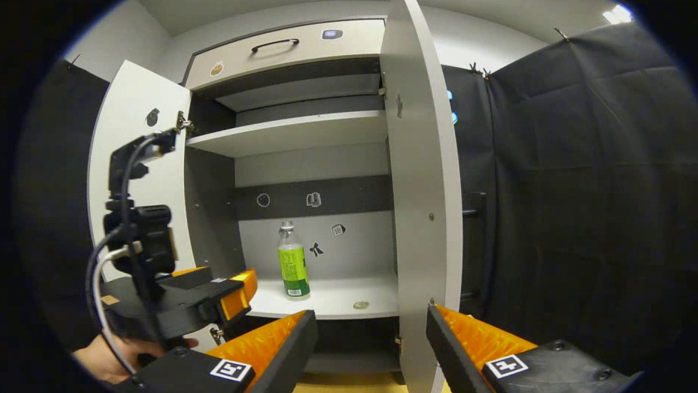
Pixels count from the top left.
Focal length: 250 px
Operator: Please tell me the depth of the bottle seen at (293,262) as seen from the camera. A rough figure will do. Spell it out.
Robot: five hundred eighteen millimetres
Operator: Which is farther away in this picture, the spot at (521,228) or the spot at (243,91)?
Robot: the spot at (521,228)
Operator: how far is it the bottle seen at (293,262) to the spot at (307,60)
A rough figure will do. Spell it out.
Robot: five hundred sixteen millimetres
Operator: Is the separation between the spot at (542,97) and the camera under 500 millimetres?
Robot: no
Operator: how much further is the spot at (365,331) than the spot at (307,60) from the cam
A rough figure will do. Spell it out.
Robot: two hundred twenty-one millimetres
